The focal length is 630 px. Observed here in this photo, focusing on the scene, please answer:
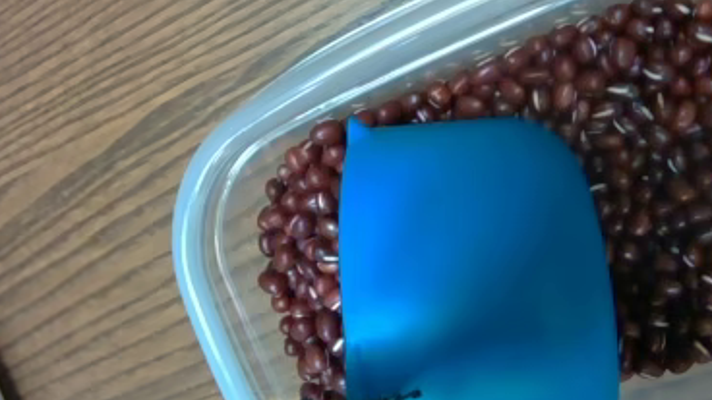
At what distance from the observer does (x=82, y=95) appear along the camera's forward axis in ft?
0.786

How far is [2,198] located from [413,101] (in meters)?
0.188

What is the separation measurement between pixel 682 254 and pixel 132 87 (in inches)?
7.46

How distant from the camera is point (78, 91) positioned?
24.0 centimetres

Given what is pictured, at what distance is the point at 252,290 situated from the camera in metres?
0.171

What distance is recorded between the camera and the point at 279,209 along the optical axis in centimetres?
16.9

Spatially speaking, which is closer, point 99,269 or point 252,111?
point 252,111

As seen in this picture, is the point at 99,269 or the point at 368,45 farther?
the point at 99,269

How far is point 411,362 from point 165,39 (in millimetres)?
166

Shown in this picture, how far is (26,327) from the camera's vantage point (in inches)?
10.47

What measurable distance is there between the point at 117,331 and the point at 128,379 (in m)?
0.021

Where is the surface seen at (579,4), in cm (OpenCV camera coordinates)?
(5.0, -4.4, 14.0)

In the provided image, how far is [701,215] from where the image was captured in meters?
0.148

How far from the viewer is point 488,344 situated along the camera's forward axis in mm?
110

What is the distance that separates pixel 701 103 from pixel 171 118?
0.171m

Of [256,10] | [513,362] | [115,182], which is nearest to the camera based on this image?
[513,362]

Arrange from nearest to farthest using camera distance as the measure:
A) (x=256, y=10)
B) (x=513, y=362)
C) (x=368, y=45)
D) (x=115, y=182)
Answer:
(x=513, y=362) → (x=368, y=45) → (x=256, y=10) → (x=115, y=182)

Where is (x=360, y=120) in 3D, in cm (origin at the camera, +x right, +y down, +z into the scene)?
(0.1, -2.0, 16.0)

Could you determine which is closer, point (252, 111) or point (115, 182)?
point (252, 111)

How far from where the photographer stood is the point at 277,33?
0.214 meters

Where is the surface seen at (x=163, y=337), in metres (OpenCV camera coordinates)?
(-0.076, 0.054, 0.247)

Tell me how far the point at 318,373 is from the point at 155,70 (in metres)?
0.128

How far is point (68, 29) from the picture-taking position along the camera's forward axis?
9.32 inches
